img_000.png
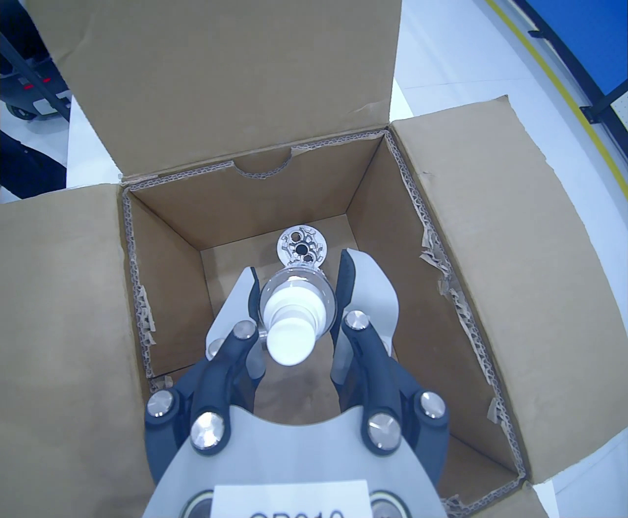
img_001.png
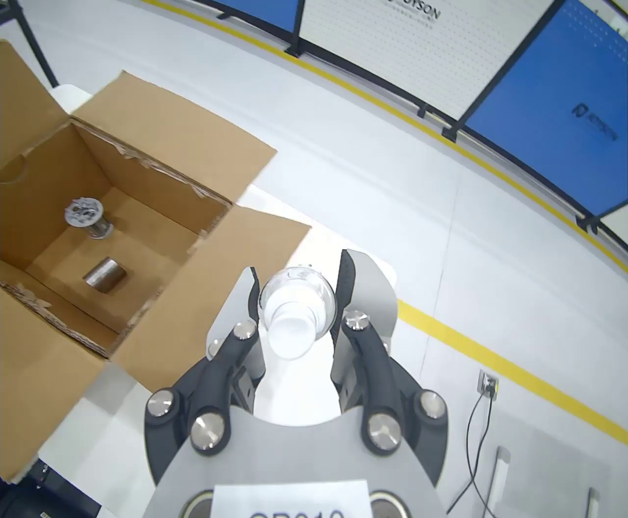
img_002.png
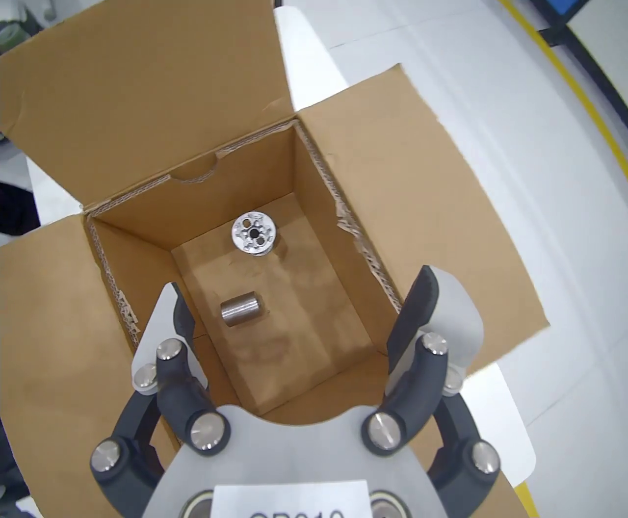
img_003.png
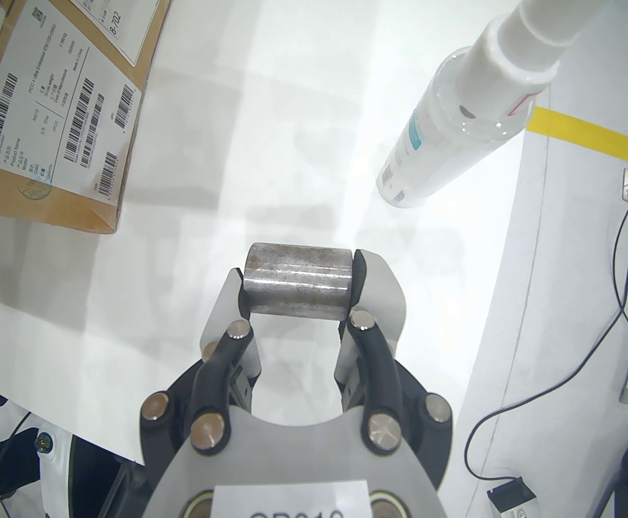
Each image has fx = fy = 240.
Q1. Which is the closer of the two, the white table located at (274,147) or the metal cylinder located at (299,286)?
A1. The metal cylinder.

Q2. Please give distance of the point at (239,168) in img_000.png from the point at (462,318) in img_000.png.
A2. About 0.217 metres.

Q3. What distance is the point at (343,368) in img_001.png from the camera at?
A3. About 0.090 metres.

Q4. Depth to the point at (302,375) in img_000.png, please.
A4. About 0.295 metres.

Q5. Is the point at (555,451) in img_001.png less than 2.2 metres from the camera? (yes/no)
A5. Yes.

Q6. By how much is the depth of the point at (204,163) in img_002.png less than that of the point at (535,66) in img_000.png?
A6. 1.137 metres.

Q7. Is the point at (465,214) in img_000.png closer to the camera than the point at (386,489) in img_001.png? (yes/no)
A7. No.

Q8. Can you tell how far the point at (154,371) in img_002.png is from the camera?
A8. About 0.082 metres.

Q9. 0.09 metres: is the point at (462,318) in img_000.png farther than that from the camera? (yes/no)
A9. Yes.

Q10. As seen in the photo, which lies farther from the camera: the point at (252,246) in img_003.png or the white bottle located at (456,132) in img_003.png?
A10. The point at (252,246) in img_003.png.

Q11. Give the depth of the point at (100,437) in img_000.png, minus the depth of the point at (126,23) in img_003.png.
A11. -0.026 metres.

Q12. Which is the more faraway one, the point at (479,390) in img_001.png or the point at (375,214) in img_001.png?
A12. The point at (375,214) in img_001.png.

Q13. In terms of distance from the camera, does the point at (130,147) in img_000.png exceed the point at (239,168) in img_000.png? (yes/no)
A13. No.

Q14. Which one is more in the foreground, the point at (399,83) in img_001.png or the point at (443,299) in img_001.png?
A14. The point at (443,299) in img_001.png.

